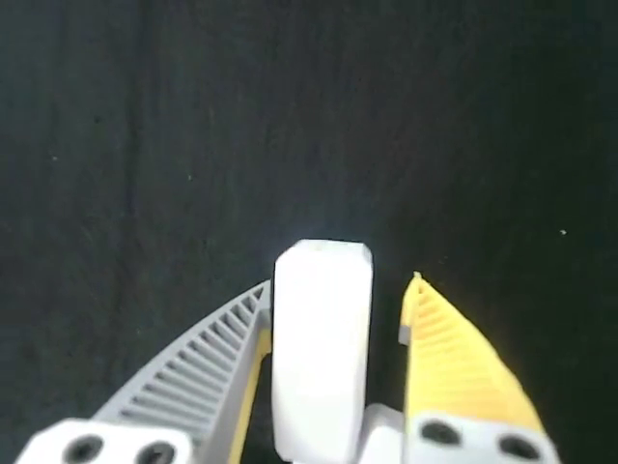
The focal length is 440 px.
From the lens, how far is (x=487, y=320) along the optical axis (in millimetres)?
132

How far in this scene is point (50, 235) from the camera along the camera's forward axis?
13.6 centimetres

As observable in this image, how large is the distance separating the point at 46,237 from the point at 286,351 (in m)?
0.086

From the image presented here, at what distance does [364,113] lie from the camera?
0.444 ft

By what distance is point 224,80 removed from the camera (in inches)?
5.37

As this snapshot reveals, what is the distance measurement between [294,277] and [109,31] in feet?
0.332

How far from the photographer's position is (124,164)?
13.6cm

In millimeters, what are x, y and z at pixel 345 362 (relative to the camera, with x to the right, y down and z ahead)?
(10, 30, 97)

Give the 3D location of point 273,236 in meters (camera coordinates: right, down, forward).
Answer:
(-0.008, 0.003, 0.134)

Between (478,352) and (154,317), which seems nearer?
(478,352)

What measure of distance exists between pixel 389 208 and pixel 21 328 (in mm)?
118

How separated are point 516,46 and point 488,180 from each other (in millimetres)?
42

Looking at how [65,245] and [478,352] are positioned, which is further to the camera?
[65,245]

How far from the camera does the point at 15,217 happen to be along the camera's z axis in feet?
0.447

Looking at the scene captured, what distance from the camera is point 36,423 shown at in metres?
0.134

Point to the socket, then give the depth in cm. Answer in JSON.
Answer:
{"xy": [321, 358], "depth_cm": 9.8}

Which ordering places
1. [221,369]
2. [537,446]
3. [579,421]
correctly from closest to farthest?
[537,446] < [221,369] < [579,421]

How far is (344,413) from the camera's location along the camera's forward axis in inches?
3.89
